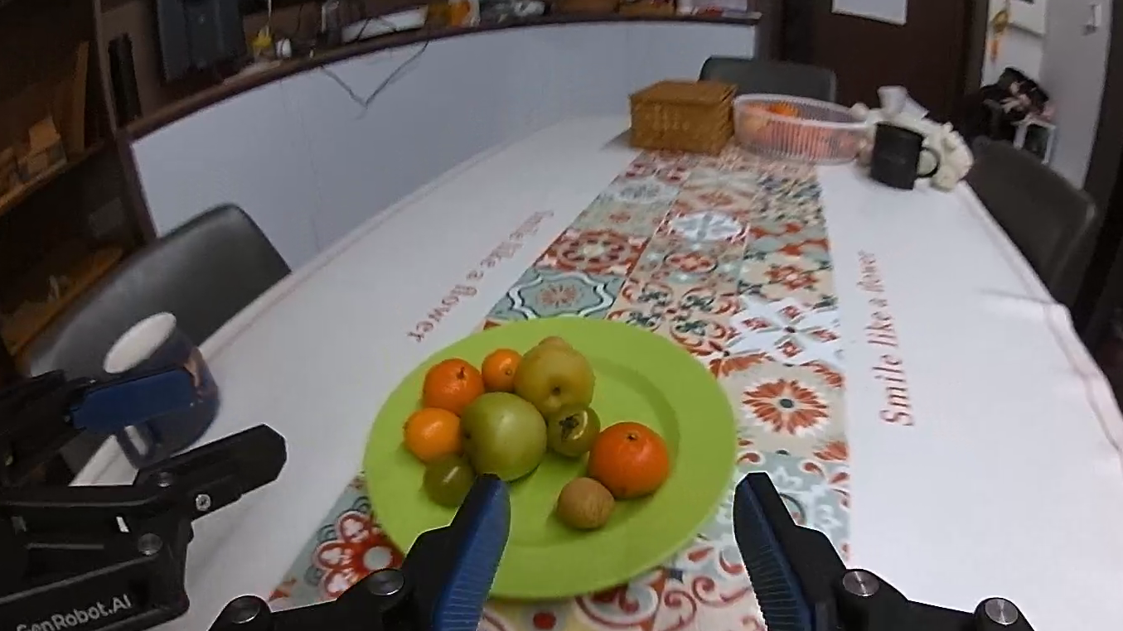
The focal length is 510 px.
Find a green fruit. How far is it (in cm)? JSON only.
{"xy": [500, 428], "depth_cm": 25.7}
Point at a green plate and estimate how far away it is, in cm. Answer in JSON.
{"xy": [653, 383], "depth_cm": 33.2}
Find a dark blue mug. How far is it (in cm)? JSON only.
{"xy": [192, 421], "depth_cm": 29.2}
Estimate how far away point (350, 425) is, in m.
0.321
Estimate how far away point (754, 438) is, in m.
0.308
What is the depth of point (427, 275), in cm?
49.0
